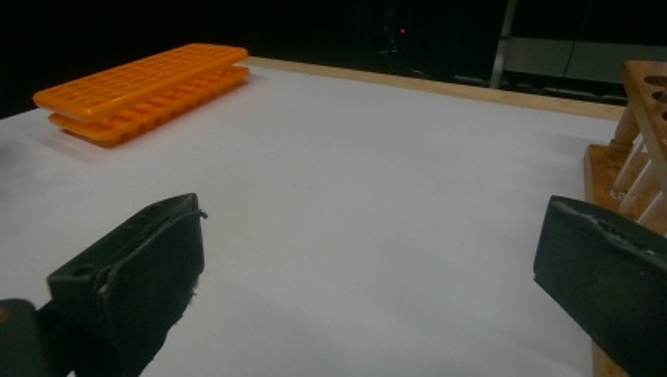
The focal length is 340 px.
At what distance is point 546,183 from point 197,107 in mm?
411

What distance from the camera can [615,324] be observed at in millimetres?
66

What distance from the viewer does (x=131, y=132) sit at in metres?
0.389

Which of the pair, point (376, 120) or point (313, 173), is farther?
point (376, 120)

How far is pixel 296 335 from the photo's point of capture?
0.185m

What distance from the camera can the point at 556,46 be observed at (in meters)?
1.428

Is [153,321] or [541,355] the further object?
[541,355]

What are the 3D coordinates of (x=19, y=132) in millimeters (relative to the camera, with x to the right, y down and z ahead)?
(-396, -70, 429)

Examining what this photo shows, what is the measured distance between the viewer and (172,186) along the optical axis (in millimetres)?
309

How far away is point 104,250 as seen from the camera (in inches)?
2.41

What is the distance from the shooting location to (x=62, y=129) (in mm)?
429

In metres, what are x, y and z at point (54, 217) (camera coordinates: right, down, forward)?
(-0.233, 0.025, 0.283)

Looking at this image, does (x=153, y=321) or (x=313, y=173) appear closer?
(x=153, y=321)

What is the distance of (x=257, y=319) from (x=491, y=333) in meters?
0.127

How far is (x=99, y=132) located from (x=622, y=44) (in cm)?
173.4

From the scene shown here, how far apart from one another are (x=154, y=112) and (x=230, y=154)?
0.132 m

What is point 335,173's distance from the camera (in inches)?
12.08

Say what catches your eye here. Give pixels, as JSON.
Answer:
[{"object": "wooden rack", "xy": [628, 157]}]
